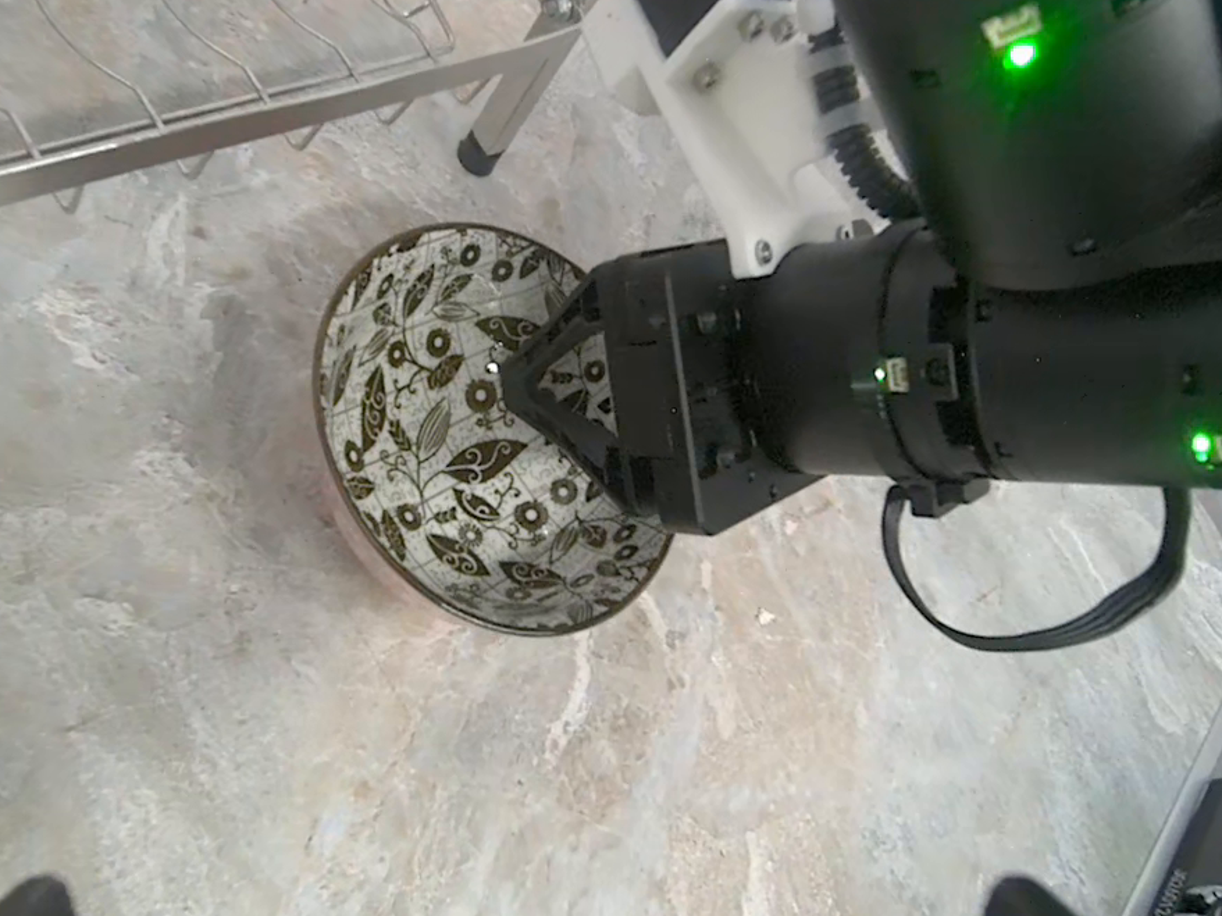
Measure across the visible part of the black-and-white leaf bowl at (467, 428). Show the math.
Actual size: about 11.8 cm
Edges: (408, 229), (547, 636)
Size in pixels = sqrt((547 - 408)^2 + (636 - 229)^2) = 430 px
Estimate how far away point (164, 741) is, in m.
0.24
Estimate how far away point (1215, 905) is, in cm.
39.5
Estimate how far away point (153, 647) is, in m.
0.25
